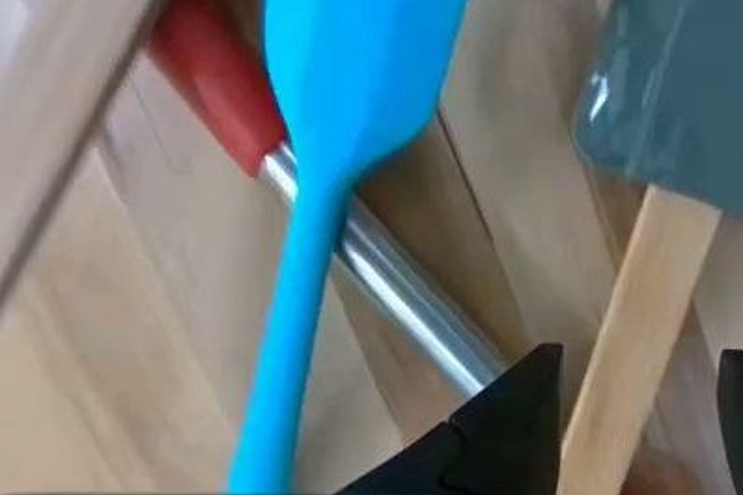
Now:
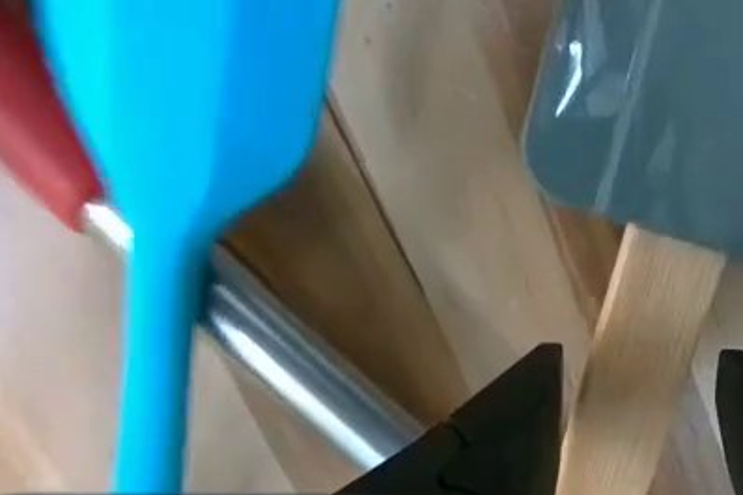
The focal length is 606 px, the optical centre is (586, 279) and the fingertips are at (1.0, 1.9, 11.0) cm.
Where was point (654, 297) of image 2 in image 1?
[665, 246]
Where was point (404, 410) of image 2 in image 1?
[476, 333]
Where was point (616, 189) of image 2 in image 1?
[641, 157]
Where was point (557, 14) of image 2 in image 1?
[602, 35]
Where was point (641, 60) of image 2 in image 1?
[659, 72]
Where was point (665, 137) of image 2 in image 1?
[677, 124]
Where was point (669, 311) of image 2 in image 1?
[676, 256]
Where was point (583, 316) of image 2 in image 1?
[611, 259]
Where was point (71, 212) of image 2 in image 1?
[252, 163]
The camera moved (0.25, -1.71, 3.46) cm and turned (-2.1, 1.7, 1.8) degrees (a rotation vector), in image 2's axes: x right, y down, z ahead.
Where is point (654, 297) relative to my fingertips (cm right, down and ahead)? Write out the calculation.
Same point in image 1: (665, 246)
Lens distortion: small
With the camera's turn undone = (665, 246) rotated by (2.1, -1.7, -1.8) degrees = (646, 222)
Disparity in y = 222 - 297 = -75 px
Pixels from centre = 222 - 279 = -57 px
Depth = (focal length × move down - pixels from centre × move ahead) / disparity = (606 × (-1.71) - (-57) × 3.46) / (-75) = (-1036.26 - (-197.22)) / (-75) = -839.04 / (-75) = 11.2 cm
Right of the camera = (x - centre x) × depth / focal length = (654 - 586) × 11.2 / 606 = 1.3 cm
Down from the camera = (y - centre y) × depth / focal length = (297 - 279) × 11.2 / 606 = 0.3 cm
From the fingertips = (right, down, depth) - fingertips = (1.3, 0.3, 11.2) - (1.0, 1.9, 11.0) = (0.3, -1.6, 0.2) cm
Between the fingers? maybe
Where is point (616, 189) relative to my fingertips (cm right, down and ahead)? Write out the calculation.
Same point in image 1: (641, 157)
Lens distortion: small
With the camera's turn undone = (641, 157) rotated by (2.1, -1.7, -1.8) degrees = (619, 133)
Disparity in y = 133 - 189 = -56 px
Pixels from centre = 133 - 279 = -146 px
Depth = (focal length × move down - pixels from centre × move ahead) / disparity = (606 × (-1.71) - (-146) × 3.46) / (-56) = (-1036.26 - (-505.16)) / (-56) = -531.1 / (-56) = 9.5 cm
Right of the camera = (x - centre x) × depth / focal length = (616 - 586) × 9.5 / 606 = 0.5 cm
Down from the camera = (y - centre y) × depth / focal length = (189 - 279) × 9.5 / 606 = -1.4 cm
From the fingertips = (right, down, depth) - fingertips = (0.5, -1.4, 9.5) - (1.0, 1.9, 11.0) = (-0.5, -3.3, -1.5) cm
Between the fingers? no
